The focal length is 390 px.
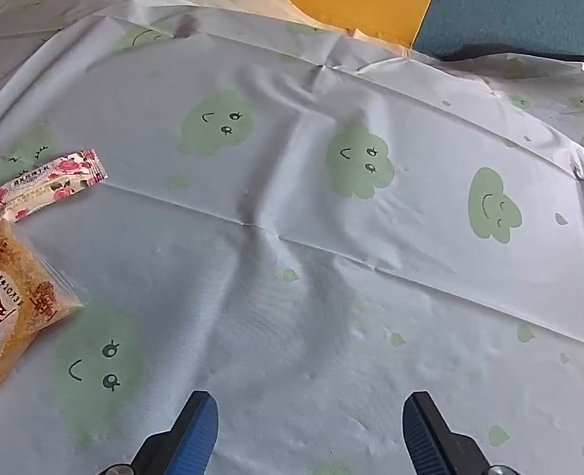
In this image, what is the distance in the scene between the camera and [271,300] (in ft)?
0.58

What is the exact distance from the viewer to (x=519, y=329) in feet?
0.62

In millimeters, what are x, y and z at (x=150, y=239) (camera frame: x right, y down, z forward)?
(-70, 0, 185)

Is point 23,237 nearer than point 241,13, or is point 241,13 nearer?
point 23,237

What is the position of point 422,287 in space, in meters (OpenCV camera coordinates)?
(0.068, 0.025, 0.193)

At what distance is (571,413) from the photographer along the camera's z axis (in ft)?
0.53

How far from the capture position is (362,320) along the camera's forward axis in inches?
7.01

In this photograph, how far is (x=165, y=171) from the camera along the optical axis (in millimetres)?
210

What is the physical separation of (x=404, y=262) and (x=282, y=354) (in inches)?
3.26

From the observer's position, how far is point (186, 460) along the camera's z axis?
7.7 centimetres

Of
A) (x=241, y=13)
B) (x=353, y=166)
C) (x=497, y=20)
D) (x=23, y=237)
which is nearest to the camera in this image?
(x=23, y=237)

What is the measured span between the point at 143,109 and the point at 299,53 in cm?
13.5

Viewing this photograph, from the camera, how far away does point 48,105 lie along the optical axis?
0.750ft

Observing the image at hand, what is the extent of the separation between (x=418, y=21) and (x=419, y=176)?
649mm

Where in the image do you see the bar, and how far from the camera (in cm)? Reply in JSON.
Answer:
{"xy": [40, 191], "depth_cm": 17.5}

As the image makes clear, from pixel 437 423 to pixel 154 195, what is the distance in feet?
0.57

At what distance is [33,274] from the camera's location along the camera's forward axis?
14.8 centimetres

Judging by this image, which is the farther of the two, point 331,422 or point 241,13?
point 241,13
